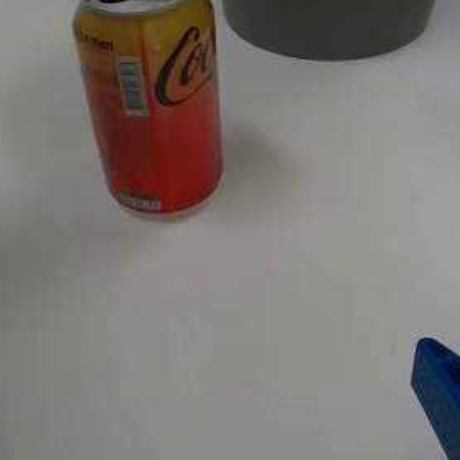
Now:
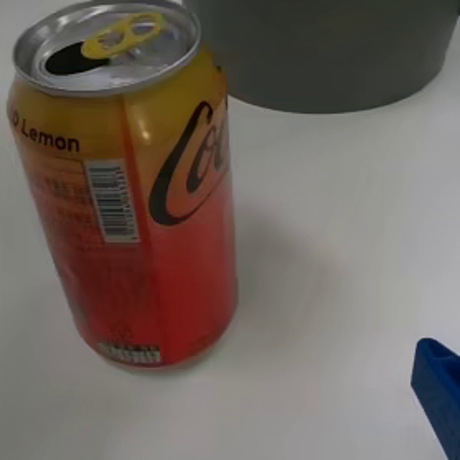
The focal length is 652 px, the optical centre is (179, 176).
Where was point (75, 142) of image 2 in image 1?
[110, 44]
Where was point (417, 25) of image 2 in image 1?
out of view
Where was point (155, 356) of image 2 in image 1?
[157, 205]
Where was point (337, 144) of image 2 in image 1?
[322, 83]
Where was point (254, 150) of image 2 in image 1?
[257, 83]
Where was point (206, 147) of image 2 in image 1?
[194, 57]
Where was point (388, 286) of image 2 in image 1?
[333, 181]
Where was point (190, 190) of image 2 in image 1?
[182, 84]
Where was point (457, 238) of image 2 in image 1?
[393, 155]
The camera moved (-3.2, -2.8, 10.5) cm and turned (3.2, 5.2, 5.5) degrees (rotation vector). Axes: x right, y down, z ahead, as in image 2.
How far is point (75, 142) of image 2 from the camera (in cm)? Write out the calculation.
Match in image 1: (110, 44)
Lens distortion: small
With the camera's turn undone = (110, 44) rotated by (-3.2, -5.2, -5.5) degrees = (40, 90)
Parallax in y = 90 - 142 = -52 px
Pixels from centre = 90 - 176 = -86 px
Depth = (focal length * move down - pixels from centre * move ahead) / parallax = (652 * (-2.8) - (-86) * 10.5) / (-52) = (-1825.6 - (-903)) / (-52) = -922.6 / (-52) = 17.7 cm
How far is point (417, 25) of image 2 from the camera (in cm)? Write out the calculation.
Match in image 1: out of view, so can't triangulate
Depth by eye ~ 33.1 cm
